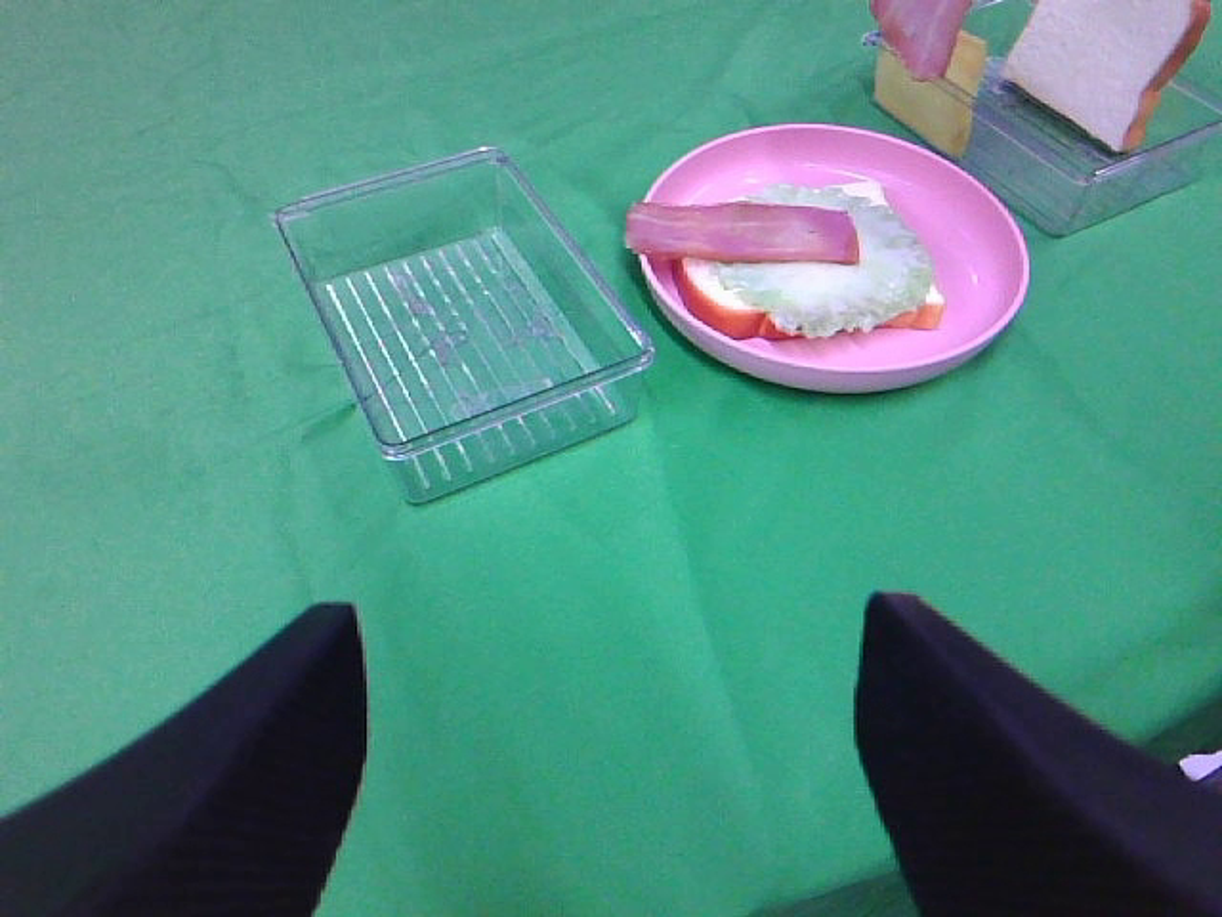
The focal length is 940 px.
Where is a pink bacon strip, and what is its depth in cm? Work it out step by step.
Position in the image: (739, 230)
Edges: (627, 230), (856, 233)
Apparent span = sqrt((856 - 627)^2 + (233 - 230)^2) = 229 px
True span ≈ 12.3 cm
Distance = focal length * true span / apparent span = 940 * 12.3 / 229 = 50.5 cm
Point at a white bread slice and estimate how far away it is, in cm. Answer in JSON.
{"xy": [1096, 58], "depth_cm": 60.5}
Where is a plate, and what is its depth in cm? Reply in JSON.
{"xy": [974, 239], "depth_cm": 53.8}
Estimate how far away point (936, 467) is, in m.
0.450
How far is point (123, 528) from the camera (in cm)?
42.8
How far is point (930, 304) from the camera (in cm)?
49.8
